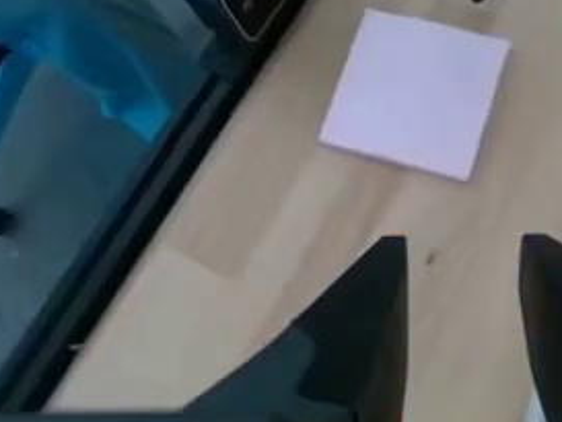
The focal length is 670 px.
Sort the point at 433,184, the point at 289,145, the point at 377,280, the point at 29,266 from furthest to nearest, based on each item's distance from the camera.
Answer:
1. the point at 29,266
2. the point at 289,145
3. the point at 433,184
4. the point at 377,280

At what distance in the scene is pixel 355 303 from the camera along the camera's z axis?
0.078 meters

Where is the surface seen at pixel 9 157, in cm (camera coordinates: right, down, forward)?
(-49.8, -10.5, 136.6)

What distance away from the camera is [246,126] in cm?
34.6

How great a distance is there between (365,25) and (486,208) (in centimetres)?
11.4

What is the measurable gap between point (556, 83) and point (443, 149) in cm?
6.6

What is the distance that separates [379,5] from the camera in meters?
0.342

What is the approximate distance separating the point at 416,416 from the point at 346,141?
130 millimetres

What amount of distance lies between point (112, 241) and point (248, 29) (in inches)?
4.83

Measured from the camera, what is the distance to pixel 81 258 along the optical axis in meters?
0.349

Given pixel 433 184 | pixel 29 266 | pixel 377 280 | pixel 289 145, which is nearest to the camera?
pixel 377 280

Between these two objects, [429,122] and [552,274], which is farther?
[429,122]

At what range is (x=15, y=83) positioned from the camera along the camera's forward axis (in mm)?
1252

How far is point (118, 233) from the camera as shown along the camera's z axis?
346 millimetres

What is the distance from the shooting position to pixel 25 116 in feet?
4.531

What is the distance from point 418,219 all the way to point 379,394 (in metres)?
0.247

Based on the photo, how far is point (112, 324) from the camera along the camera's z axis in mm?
341

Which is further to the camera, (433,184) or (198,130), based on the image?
(198,130)

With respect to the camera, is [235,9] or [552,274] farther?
[235,9]

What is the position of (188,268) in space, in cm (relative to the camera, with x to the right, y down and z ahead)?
(-4.2, 2.7, 33.6)

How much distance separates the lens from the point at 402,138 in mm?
314

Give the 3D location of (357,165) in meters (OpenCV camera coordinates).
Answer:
(0.038, -0.022, 0.324)

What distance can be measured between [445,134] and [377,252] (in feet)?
0.743
